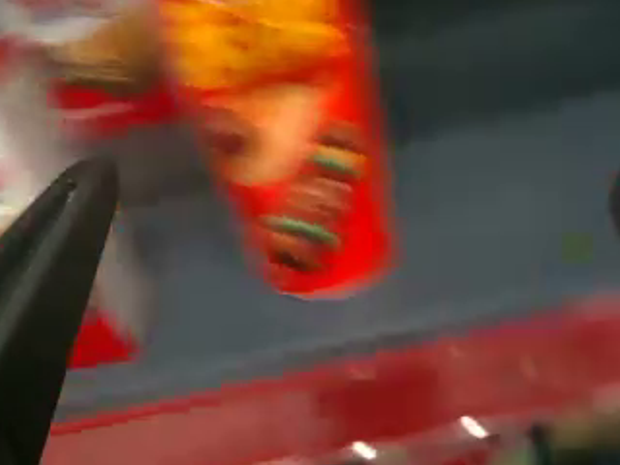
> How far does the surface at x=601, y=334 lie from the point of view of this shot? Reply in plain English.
It's 23.6cm away.
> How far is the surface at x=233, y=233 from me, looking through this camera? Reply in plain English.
About 32.7cm.
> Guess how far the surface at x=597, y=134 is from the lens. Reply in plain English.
The camera is 32.3cm from the surface at x=597, y=134.
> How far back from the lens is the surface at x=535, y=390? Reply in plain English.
Around 24.2cm.
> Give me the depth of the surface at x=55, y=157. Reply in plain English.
Looks like 24.1cm.
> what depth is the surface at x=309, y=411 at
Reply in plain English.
It's about 24.7cm away.
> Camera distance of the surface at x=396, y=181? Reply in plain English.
It's 33.0cm away.
